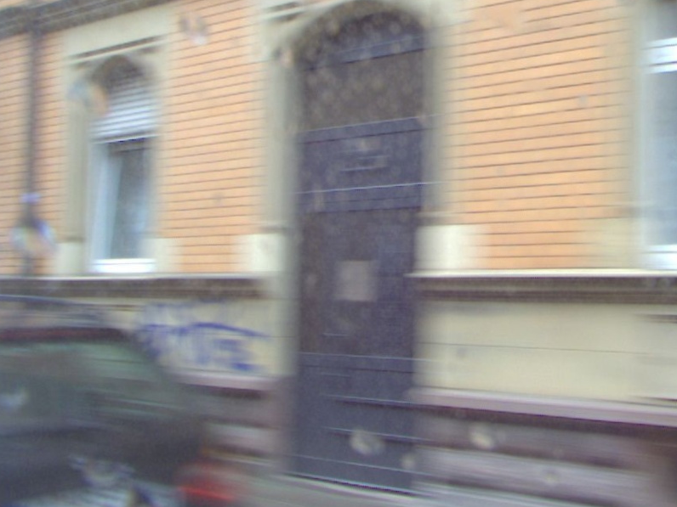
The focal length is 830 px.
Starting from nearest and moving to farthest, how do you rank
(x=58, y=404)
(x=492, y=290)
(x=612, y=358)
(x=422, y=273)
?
(x=58, y=404)
(x=612, y=358)
(x=492, y=290)
(x=422, y=273)

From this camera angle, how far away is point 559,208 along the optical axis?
530 cm

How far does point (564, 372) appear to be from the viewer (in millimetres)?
5223

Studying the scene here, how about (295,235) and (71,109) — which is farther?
(71,109)

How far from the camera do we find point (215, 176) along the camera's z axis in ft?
24.1

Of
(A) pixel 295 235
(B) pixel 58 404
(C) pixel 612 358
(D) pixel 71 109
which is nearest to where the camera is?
(B) pixel 58 404

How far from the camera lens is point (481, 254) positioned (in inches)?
222

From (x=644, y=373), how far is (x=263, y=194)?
342 cm

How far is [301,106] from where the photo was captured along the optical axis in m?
7.10

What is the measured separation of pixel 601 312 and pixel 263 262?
290 centimetres

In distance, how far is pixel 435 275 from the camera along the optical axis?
18.7 ft

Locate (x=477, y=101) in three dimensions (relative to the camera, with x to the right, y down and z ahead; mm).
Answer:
(967, -1011, 5719)

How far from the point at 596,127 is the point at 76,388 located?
3371 mm

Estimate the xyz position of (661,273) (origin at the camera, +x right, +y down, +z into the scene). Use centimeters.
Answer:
(197, 11, 492)

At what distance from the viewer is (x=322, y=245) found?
7.18 m

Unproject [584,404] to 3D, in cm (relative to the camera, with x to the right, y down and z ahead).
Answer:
(155, 91, 508)

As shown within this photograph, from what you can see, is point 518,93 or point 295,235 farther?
point 295,235

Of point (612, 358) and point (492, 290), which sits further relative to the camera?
point (492, 290)

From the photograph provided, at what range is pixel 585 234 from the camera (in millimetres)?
5181

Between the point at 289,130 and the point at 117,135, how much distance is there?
2.36 metres

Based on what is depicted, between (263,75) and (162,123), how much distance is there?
1274 millimetres

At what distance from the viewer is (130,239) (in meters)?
9.07

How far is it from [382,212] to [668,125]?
226cm
